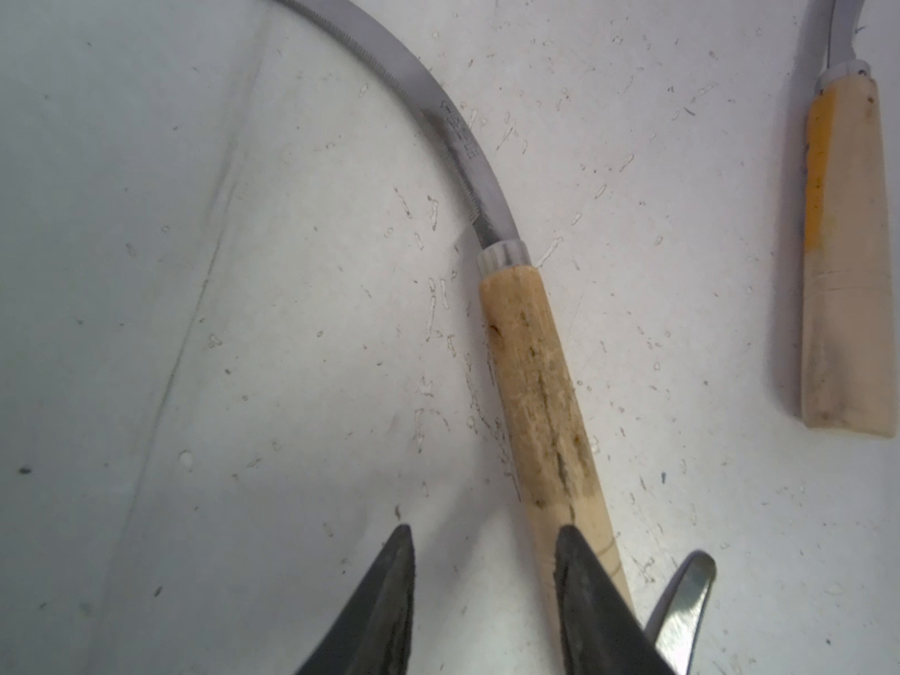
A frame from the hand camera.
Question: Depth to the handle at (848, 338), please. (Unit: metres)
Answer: Close to 0.124 metres.

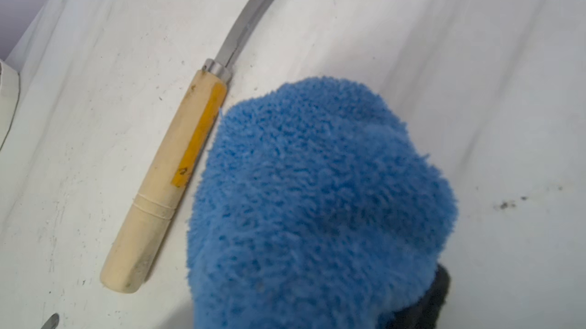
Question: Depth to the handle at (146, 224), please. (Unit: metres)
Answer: Close to 0.175 metres.

